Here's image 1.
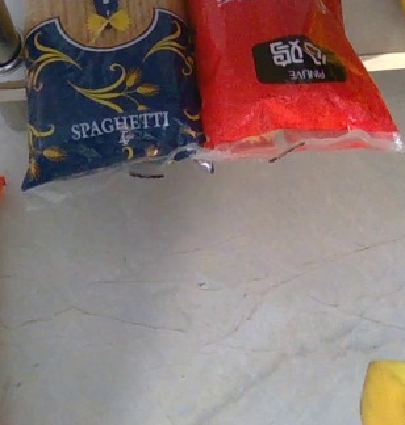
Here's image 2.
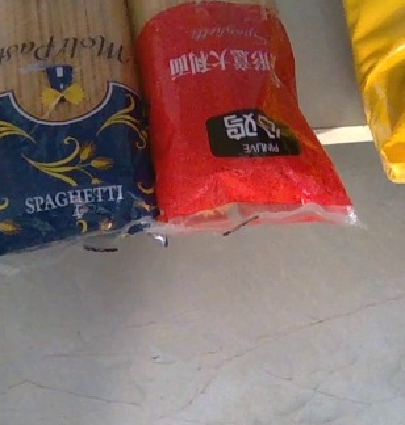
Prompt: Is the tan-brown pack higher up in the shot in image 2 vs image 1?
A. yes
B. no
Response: B. no

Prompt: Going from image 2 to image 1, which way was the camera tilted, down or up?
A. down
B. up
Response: A. down

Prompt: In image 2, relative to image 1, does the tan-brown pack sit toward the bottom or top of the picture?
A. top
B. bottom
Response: B. bottom

